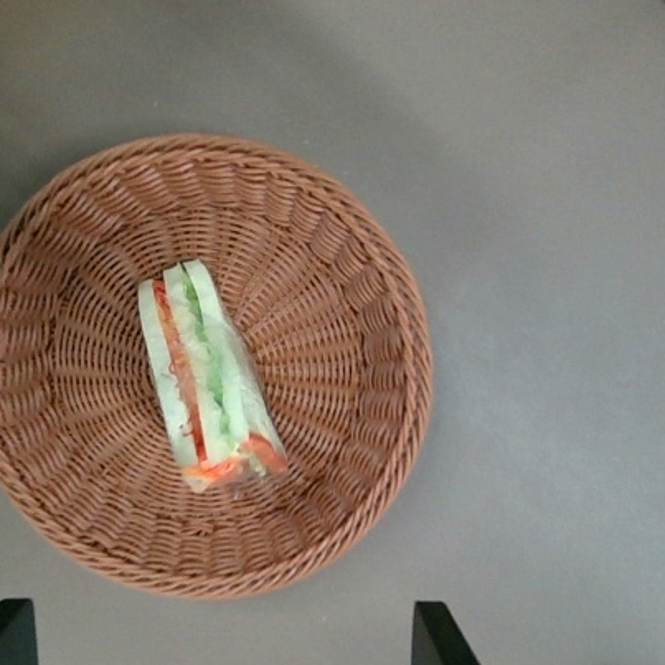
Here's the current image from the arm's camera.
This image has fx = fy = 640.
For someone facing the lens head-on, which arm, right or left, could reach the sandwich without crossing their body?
right
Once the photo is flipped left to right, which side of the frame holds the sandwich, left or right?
right
